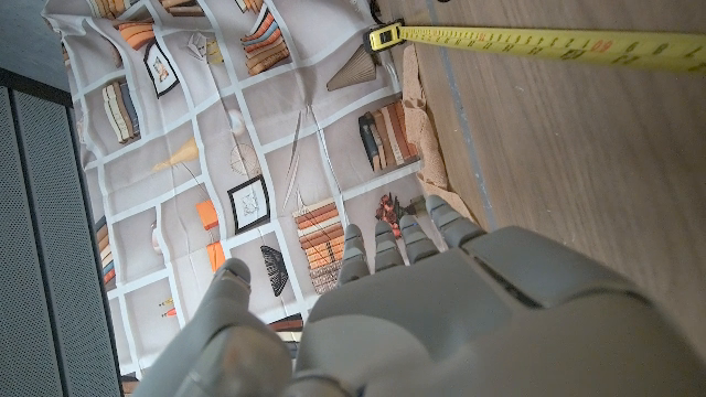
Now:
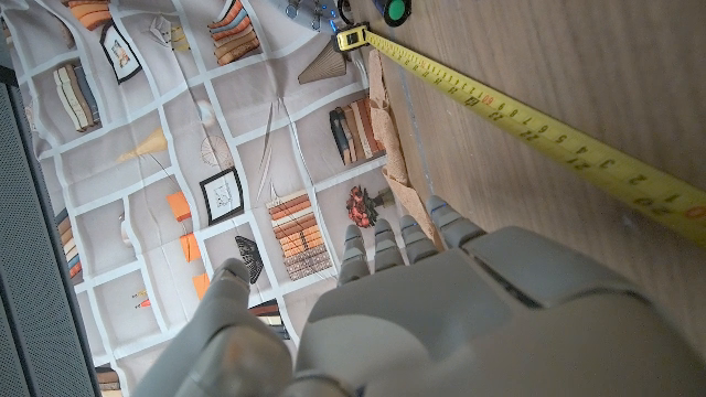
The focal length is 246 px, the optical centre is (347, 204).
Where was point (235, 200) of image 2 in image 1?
[261, 208]
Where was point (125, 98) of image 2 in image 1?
[162, 111]
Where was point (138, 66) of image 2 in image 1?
[175, 80]
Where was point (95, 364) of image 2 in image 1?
[121, 373]
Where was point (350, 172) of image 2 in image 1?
[379, 180]
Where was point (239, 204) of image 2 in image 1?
[266, 213]
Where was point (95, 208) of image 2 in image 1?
[130, 216]
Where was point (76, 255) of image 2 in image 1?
[111, 261]
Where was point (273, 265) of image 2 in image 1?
[298, 277]
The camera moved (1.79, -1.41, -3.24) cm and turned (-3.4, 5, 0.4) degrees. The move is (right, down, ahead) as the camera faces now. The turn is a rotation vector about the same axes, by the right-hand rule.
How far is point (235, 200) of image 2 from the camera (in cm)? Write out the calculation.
In image 1: (261, 208)
Lens distortion: small
Without the rotation = (261, 208) rotated by (3.4, -5, -0.4) degrees = (236, 194)
Shift in y = 194 − 200 = -6 px, too small to triangulate
Depth by eye ≈ 60.2 cm
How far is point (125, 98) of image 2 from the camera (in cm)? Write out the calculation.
In image 1: (162, 111)
Lens distortion: small, but non-square pixels can throw off triangulation
Depth by eye ≈ 62.4 cm
